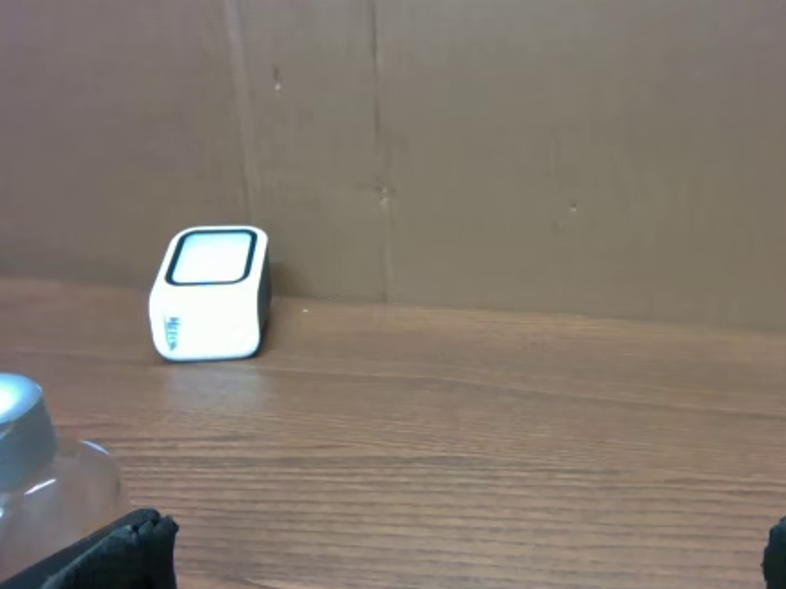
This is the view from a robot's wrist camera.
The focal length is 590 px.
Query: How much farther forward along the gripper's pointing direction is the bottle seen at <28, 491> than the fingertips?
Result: 69 mm
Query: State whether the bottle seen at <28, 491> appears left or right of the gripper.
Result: Left
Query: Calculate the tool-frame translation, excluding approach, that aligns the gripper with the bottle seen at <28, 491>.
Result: Left: 139 mm; down: 49 mm
